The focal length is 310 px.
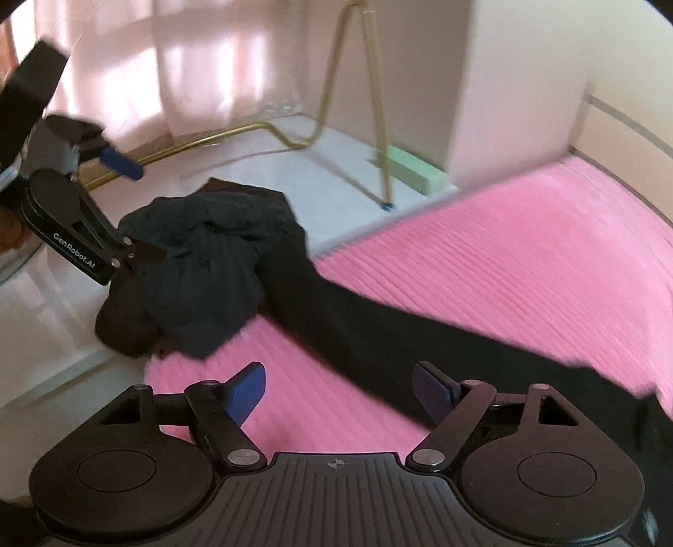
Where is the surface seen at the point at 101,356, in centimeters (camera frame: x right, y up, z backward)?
(-35.0, -9.2, -37.4)

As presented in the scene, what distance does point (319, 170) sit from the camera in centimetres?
72.1

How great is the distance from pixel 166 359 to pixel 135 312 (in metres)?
0.087

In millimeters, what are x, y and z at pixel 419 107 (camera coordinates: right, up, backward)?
(221, 469, -647)

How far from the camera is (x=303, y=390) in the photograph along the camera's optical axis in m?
0.356

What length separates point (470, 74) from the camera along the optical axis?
497 mm

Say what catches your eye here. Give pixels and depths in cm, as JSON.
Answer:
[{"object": "pink bedspread", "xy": [526, 261], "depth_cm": 51.9}, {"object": "black garment", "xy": [337, 320], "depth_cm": 39.6}]

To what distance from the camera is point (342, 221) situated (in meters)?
0.576

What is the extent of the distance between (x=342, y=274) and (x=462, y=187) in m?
0.495

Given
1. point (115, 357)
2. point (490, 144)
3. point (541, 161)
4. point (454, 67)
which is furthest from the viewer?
point (541, 161)

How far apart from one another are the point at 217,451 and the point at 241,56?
1.148m

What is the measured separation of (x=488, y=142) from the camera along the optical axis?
0.684 meters

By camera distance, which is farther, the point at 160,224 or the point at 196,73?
the point at 196,73

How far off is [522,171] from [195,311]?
109.1cm

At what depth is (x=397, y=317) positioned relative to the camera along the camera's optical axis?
0.419m

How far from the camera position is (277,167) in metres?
0.733

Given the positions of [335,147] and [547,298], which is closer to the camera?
[547,298]

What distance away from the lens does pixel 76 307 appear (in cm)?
41.6
